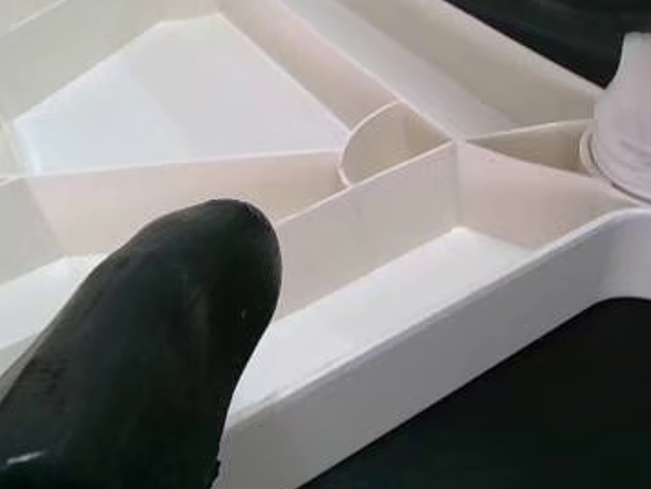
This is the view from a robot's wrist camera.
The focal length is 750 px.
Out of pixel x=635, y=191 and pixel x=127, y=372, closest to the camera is pixel x=127, y=372.
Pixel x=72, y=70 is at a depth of 322 millimeters.
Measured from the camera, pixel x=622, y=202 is 193 millimeters away.
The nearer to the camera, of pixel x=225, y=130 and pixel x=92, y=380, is pixel x=92, y=380.
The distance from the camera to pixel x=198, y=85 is 306 millimeters.
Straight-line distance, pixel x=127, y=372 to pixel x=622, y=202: 160 millimeters.
